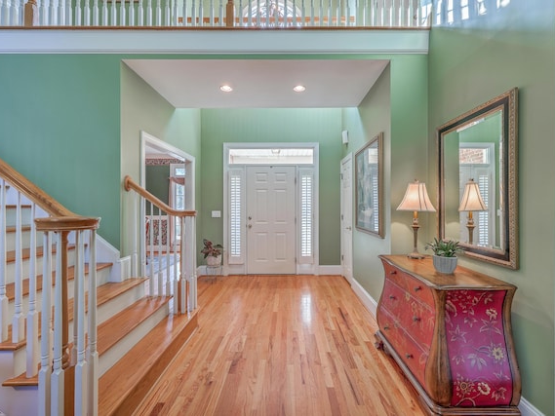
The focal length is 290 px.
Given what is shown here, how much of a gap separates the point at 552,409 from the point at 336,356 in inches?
51.5

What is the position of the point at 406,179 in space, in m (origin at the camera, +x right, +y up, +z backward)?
(1.22, 0.27, -2.70)

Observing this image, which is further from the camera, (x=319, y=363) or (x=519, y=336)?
(x=319, y=363)

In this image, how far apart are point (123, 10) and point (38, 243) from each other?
2.29 meters

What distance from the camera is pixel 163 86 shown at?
3.27m

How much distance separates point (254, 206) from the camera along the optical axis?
505 centimetres

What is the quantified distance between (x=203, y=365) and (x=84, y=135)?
7.66 feet

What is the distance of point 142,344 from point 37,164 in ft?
6.56

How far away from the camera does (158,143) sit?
3.39 metres

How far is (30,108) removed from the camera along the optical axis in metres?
2.78

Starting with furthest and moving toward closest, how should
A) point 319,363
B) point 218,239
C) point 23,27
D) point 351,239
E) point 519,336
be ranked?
point 218,239, point 351,239, point 23,27, point 319,363, point 519,336

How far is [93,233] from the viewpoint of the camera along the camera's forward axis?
145 centimetres

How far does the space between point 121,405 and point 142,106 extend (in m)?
2.71

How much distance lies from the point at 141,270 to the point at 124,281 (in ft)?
0.69

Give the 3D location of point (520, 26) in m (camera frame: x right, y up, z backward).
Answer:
(1.40, 1.05, -1.63)

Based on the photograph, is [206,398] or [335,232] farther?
[335,232]

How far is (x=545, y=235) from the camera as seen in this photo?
1451mm

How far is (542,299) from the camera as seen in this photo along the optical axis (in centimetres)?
148

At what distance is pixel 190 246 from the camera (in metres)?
2.80

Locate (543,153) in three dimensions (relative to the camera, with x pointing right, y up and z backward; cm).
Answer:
(139, 28, -146)

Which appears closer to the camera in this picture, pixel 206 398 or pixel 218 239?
pixel 206 398

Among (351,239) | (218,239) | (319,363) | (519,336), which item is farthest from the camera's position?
(218,239)

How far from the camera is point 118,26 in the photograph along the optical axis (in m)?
2.74
